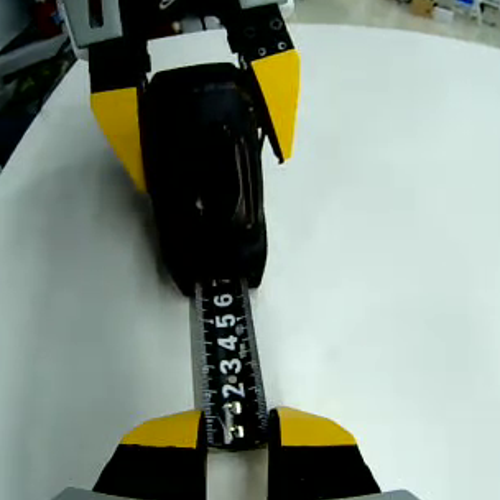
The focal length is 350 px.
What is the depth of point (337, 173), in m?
0.207
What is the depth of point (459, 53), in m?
0.371
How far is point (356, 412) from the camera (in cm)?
11.9
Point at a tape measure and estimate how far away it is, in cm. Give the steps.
Pixel: (222, 319)
Edges: (198, 369), (257, 360)
Apparent span = sqrt((257 - 198)**2 + (369 - 360)**2) = 60 px
Real span ~ 2.2 cm
Depth = focal length * real span / apparent span = 350 * 2.2 / 60 = 12.8 cm
